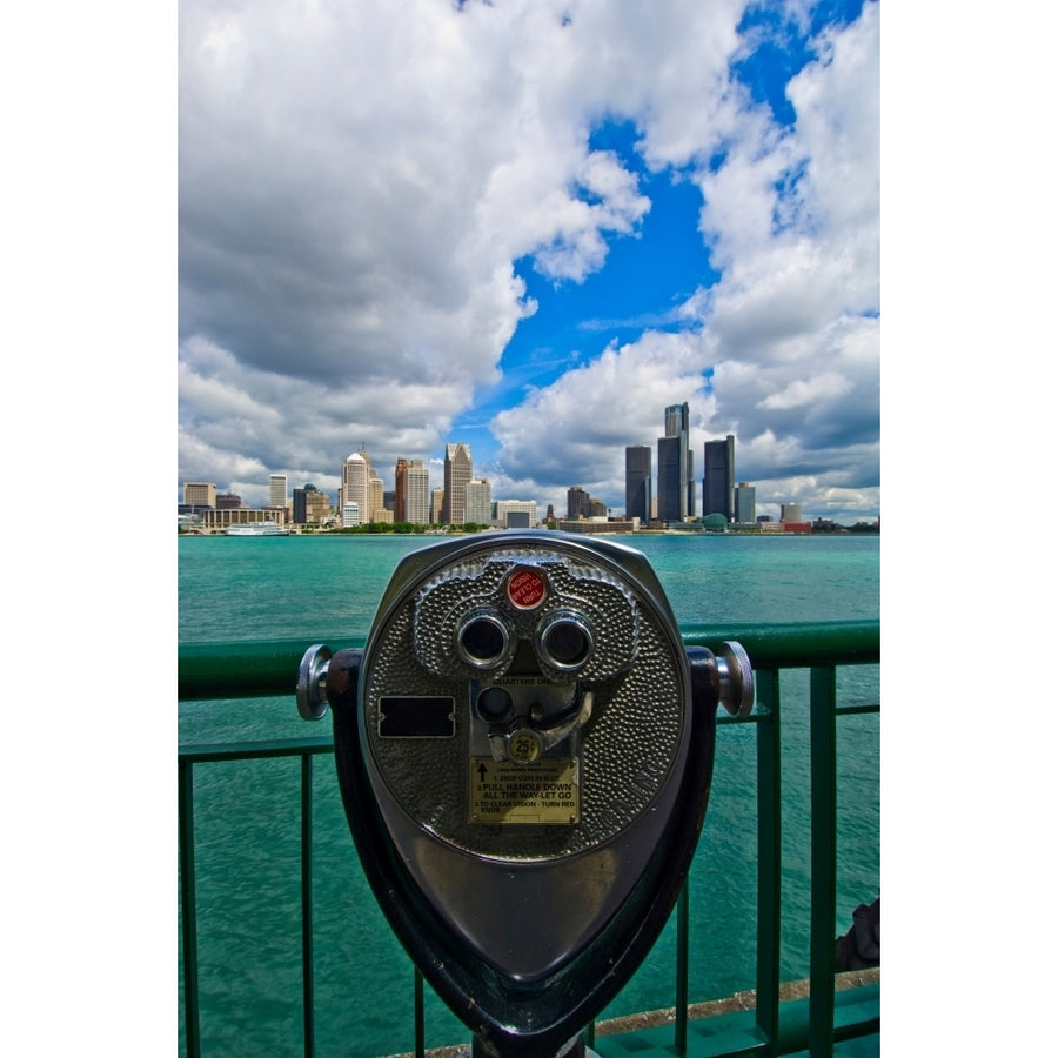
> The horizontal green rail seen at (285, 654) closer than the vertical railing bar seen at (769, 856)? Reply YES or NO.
YES
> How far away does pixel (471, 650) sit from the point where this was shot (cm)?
97.2 centimetres
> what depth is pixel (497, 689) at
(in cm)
98.9 centimetres
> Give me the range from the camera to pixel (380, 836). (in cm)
104.1 centimetres
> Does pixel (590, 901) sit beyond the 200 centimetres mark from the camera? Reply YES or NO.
NO
